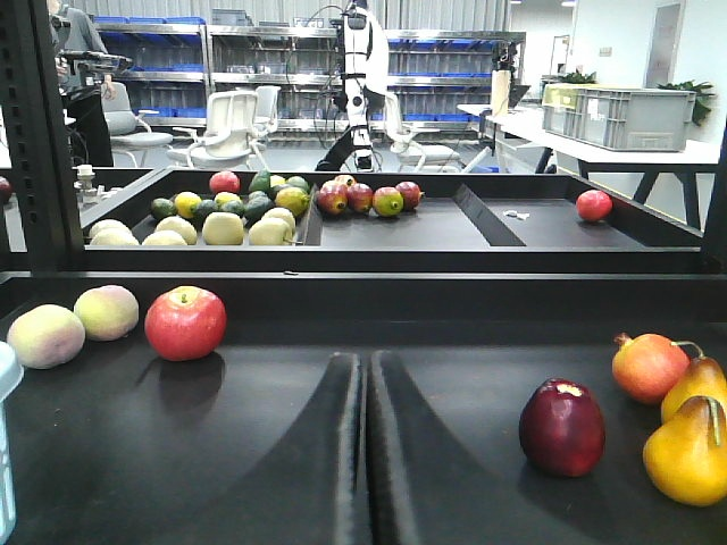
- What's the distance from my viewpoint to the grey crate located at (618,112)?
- 213.4 cm.
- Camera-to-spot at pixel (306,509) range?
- The camera is 6.4 cm from the spot at pixel (306,509).
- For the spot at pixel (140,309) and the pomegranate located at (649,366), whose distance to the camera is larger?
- I'd go with the spot at pixel (140,309).
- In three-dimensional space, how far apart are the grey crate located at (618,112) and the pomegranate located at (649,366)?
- I'd say 177.6 cm.
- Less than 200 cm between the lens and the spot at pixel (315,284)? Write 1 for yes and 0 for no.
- 1
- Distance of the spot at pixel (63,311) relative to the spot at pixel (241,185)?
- roughly 91.5 cm
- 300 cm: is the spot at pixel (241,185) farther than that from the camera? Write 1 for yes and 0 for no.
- 0
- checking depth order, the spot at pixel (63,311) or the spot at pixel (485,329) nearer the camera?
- The nearer one is the spot at pixel (63,311).
